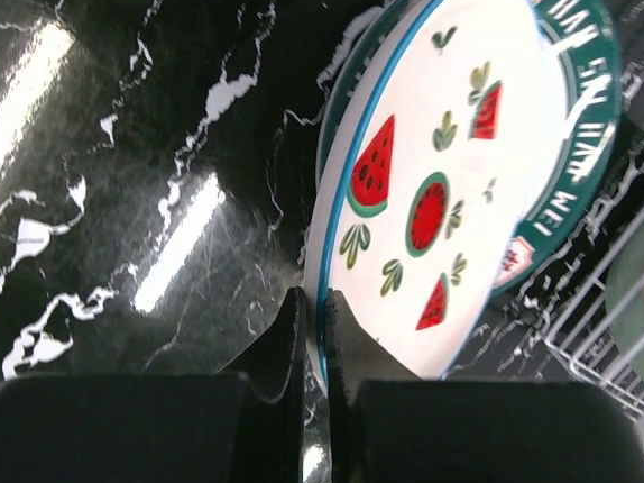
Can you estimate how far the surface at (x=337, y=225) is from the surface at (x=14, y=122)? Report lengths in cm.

14.8 centimetres

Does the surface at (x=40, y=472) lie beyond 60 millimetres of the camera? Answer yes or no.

No

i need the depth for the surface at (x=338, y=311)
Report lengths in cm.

11.7 centimetres

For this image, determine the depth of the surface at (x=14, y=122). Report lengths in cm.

17.9 centimetres

